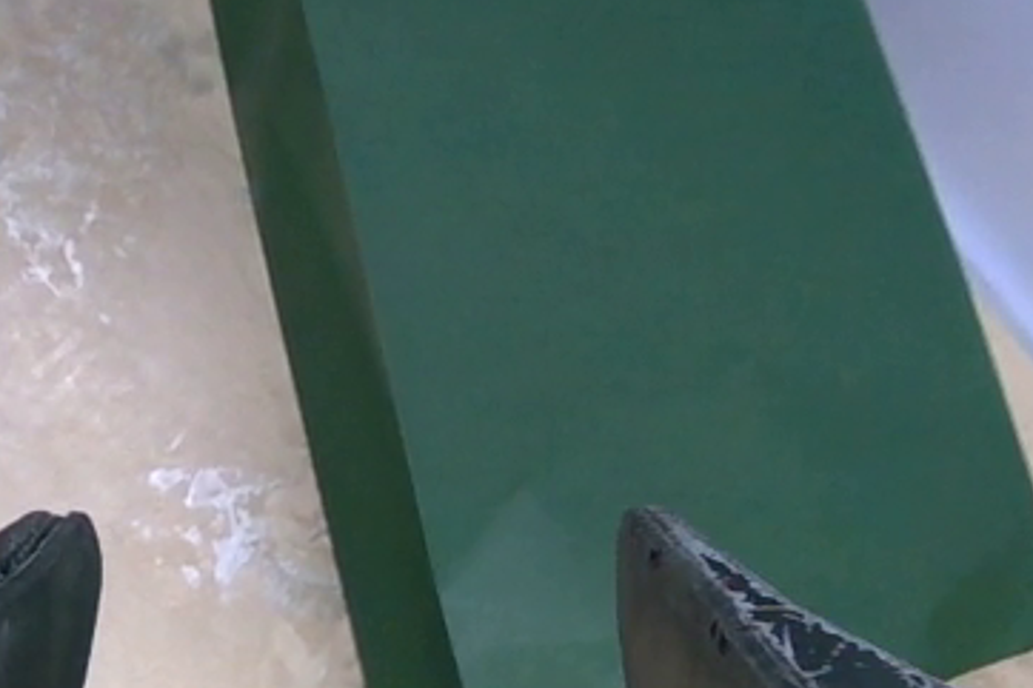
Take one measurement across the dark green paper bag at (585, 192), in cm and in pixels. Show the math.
True size ≈ 24.6 cm
Endpoints: (274, 289), (893, 97)
Apparent size = √((893 − 274)² + (289 − 97)²) = 648 px
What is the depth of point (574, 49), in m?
0.419
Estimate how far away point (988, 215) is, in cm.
57.6
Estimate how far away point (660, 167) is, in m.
0.417
